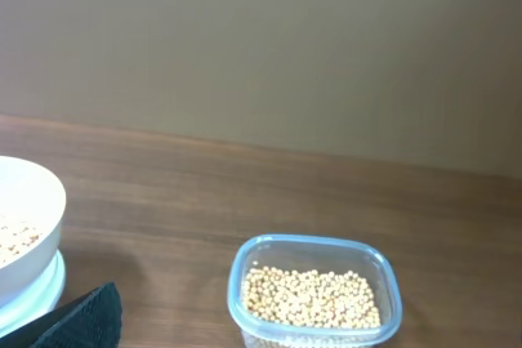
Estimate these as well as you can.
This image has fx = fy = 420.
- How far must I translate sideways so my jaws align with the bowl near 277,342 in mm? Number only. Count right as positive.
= -39
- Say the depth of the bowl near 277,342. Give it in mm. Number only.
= 350
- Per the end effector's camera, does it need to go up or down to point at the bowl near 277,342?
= down
